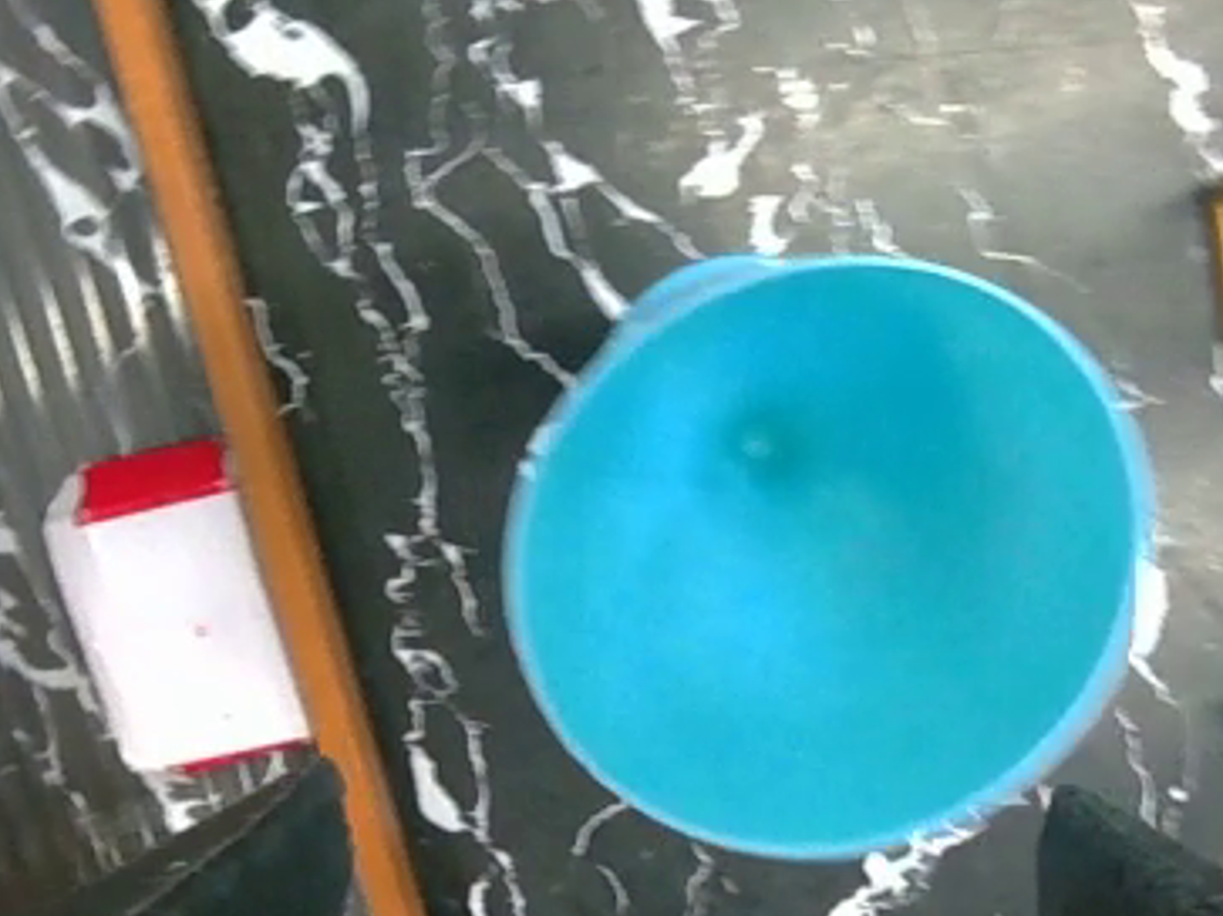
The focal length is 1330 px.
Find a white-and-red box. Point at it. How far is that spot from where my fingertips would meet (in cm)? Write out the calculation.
Where the fingertips would meet: at (683, 807), depth: about 14.9 cm
White-and-red box: at (143, 530), depth: about 31.4 cm
Ahead = object depth - fingertip depth = 31.4 - 14.9 = 16.5 cm
Right of the fingertips: about -13.1 cm
Down from the fingertips: about -4.5 cm
Straight-line distance = sqrt(ahead^2 + right^2 + down^2) = sqrt(16.5^2 + (-13.1)^2 + (-4.5)^2) = 21.5 cm
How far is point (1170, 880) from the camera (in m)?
0.109
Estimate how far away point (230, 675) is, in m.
0.325
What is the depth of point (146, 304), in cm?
31.7
